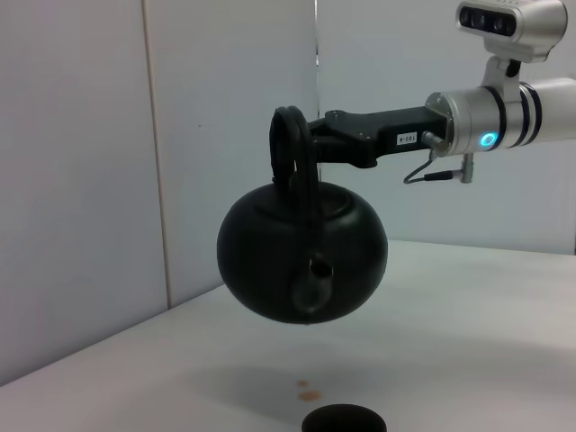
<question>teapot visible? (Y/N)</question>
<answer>Y</answer>
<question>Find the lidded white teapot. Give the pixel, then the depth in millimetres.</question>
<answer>lidded white teapot not found</answer>
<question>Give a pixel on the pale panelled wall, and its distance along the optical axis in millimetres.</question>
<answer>[181, 135], 644 millimetres</answer>
